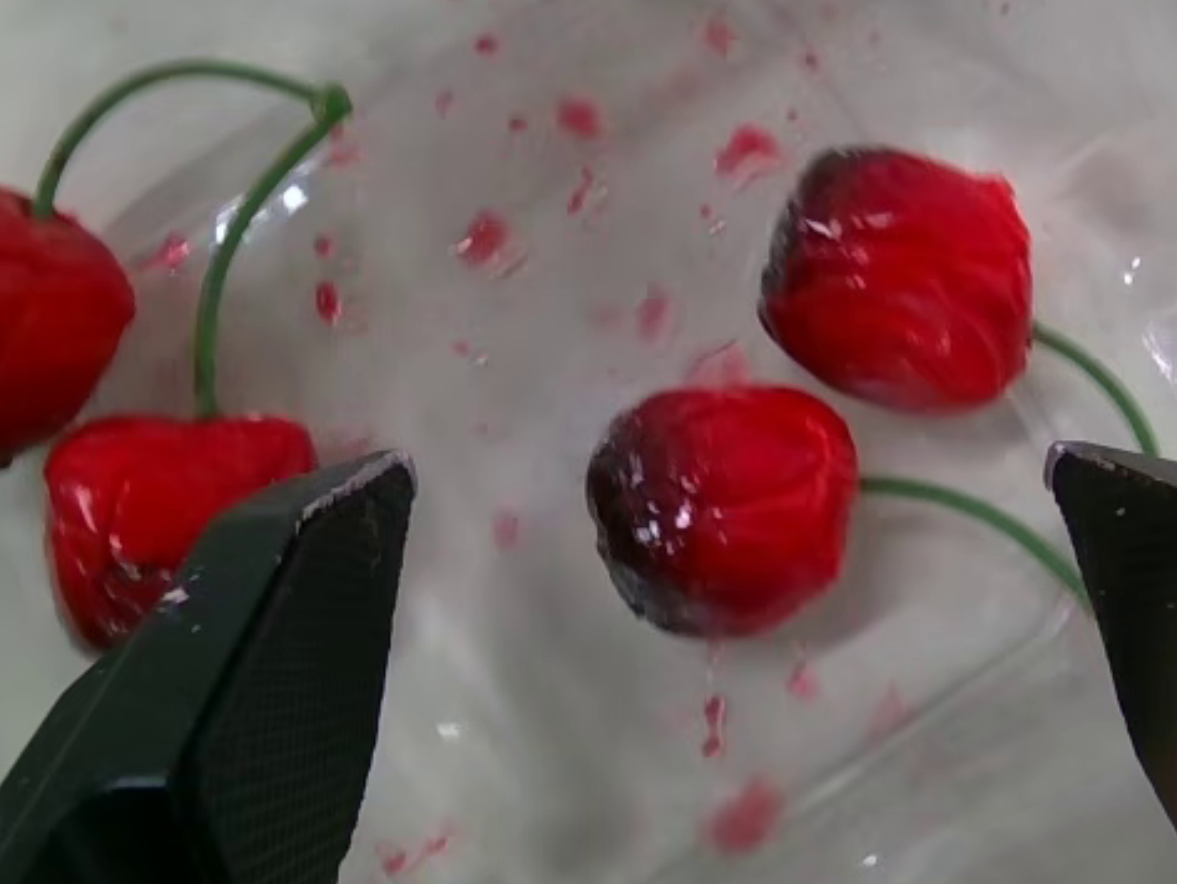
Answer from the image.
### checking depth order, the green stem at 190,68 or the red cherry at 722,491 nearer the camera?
Of the green stem at 190,68 and the red cherry at 722,491, the camera is closer to the red cherry.

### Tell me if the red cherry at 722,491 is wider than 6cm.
No.

